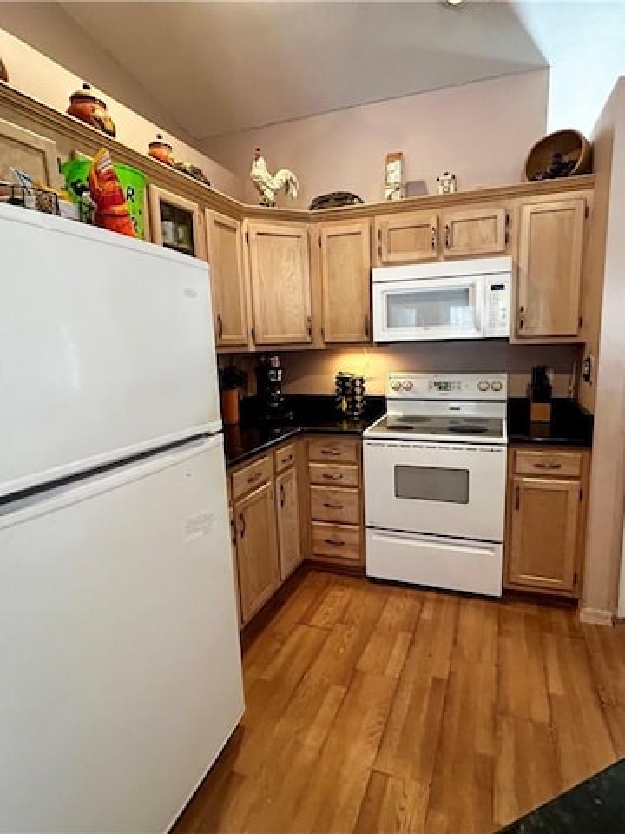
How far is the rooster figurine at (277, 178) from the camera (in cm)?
264.1
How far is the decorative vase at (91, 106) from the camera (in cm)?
165.4
